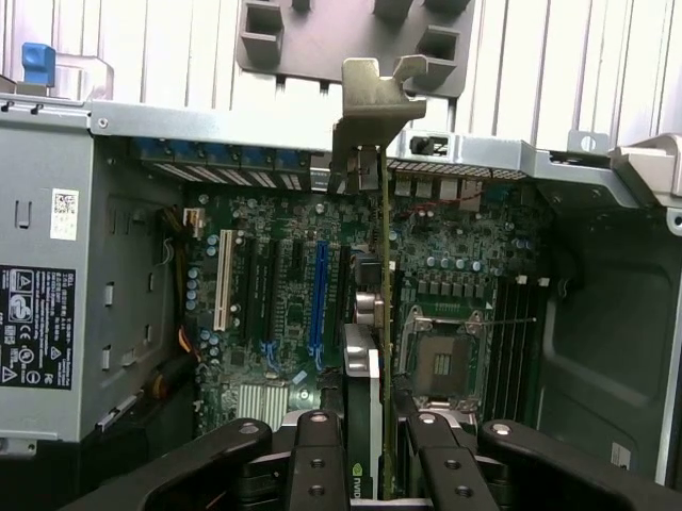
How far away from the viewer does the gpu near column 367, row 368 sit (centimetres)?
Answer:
~13.2 centimetres
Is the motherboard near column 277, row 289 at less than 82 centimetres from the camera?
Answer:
yep
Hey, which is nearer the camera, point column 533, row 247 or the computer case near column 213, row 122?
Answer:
the computer case near column 213, row 122
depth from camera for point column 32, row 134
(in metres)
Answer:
~0.210 metres
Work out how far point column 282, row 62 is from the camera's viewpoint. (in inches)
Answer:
~14.7 inches
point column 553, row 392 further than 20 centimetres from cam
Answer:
yep
